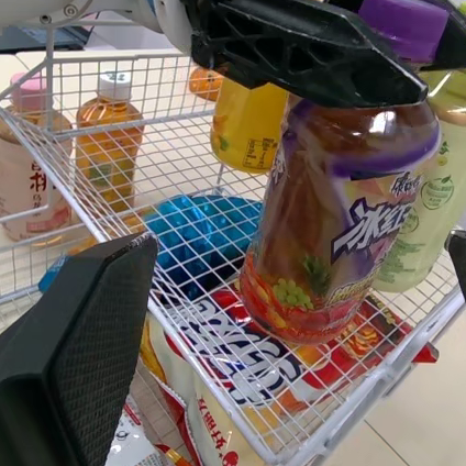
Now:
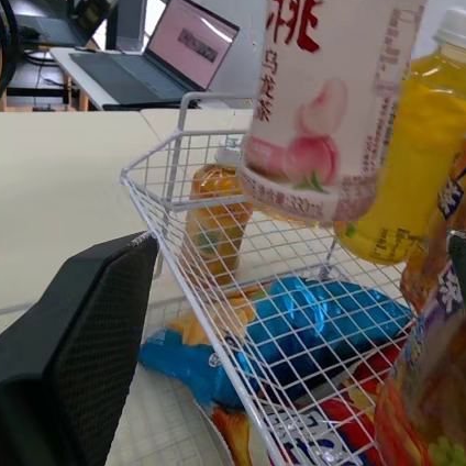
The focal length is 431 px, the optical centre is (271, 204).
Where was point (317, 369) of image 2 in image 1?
[207, 269]
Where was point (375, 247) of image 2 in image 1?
[246, 157]
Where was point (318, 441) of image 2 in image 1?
[209, 321]
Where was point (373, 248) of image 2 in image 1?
[244, 159]
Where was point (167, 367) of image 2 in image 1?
hidden
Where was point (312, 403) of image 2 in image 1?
[203, 295]
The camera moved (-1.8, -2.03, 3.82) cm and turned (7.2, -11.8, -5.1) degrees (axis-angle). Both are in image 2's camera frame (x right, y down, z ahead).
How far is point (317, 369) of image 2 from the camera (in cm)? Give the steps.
Same point in image 1: (207, 269)
Lens distortion: small
Without the rotation = (207, 269) rotated by (-7.2, 11.8, 5.1) degrees = (288, 323)
Disparity in y = 323 - 369 = -46 px
Pixels from centre = 323 - 204 = 119 px
Depth = (focal length · move down - pixels from centre · move ahead) / disparity = (431 · (-2.03) - 119 · 3.82) / (-46) = (-874.93 - 454.58) / (-46) = -1329.51 / (-46) = 28.9 cm
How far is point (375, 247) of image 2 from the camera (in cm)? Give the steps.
Same point in image 1: (246, 157)
Lens distortion: small
Without the rotation = (246, 157) rotated by (-7.2, 11.8, 5.1) degrees = (337, 213)
Disparity in x = 337 - 375 = -38 px
Pixels from centre = 337 - 271 = 66 px
Depth = (focal length · move right - pixels from centre · move ahead) / disparity = (431 · (-1.8) - 66 · 3.82) / (-38) = (-775.8 - 252.12) / (-38) = -1027.92 / (-38) = 27.1 cm
